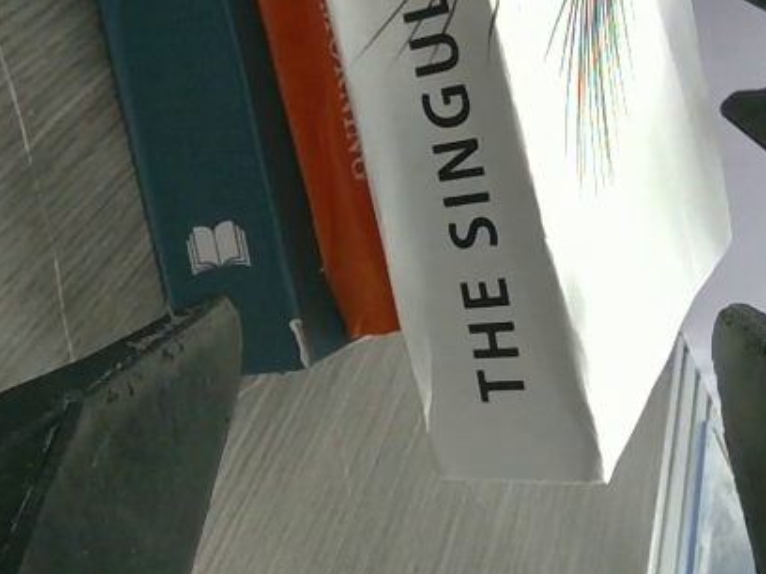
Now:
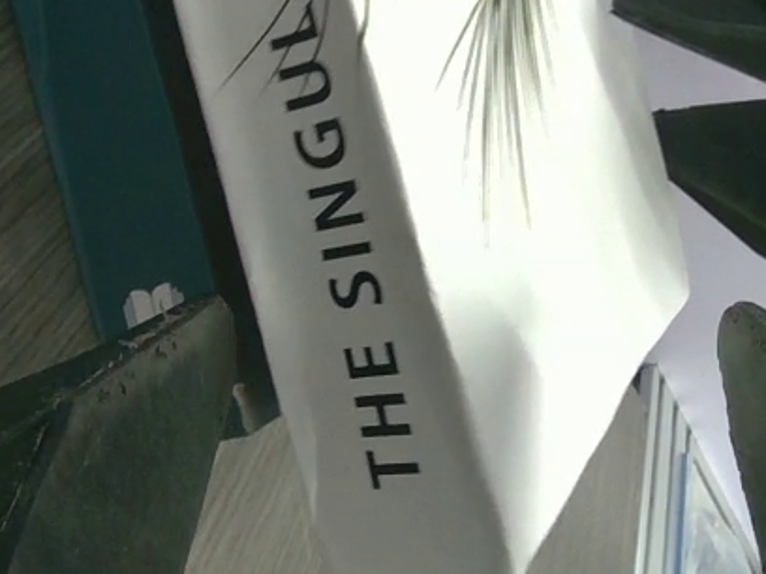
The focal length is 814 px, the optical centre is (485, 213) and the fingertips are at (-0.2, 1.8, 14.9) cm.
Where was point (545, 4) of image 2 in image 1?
out of view
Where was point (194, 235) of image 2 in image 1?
[259, 180]
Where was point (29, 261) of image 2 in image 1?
[98, 195]
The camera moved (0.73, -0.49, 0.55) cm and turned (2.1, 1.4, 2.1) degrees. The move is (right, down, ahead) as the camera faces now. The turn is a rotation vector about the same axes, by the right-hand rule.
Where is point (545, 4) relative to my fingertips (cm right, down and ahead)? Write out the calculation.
Match in image 1: out of view, so can't triangulate
Depth by eye ~ 19.6 cm
Right of the camera = (x - centre x) * depth / focal length = (545 - 485) * 19.6 / 814 = 1.4 cm
Down from the camera = (y - centre y) * depth / focal length = (4 - 213) * 19.6 / 814 = -5.0 cm
Offset = (right, down, depth) - fingertips = (1.4, -5.0, 19.6) - (-0.2, 1.8, 14.9) = (1.6, -6.8, 4.7) cm
Between the fingers? no
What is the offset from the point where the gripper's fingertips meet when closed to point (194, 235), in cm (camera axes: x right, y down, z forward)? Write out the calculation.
Match in image 1: (259, 180)
Lens distortion: small
Corrected for the turn = (259, 180) rotated by (-2.1, -1.4, -2.1) degrees = (237, 218)
Parallax in x = 237 - 194 = 43 px
Pixels from centre = 237 - 485 = -248 px
Depth = (focal length * move right - pixels from centre * move ahead) / parallax = (814 * 0.73 - (-248) * 0.55) / 43 = (594.22 - (-136.4)) / 43 = 730.62 / 43 = 17.0 cm
Right of the camera = (x - centre x) * depth / focal length = (194 - 485) * 17.0 / 814 = -6.1 cm
Down from the camera = (y - centre y) * depth / focal length = (235 - 213) * 17.0 / 814 = 0.5 cm
Offset = (right, down, depth) - fingertips = (-6.1, 0.5, 17.0) - (-0.2, 1.8, 14.9) = (-5.9, -1.3, 2.1) cm
Between the fingers? no
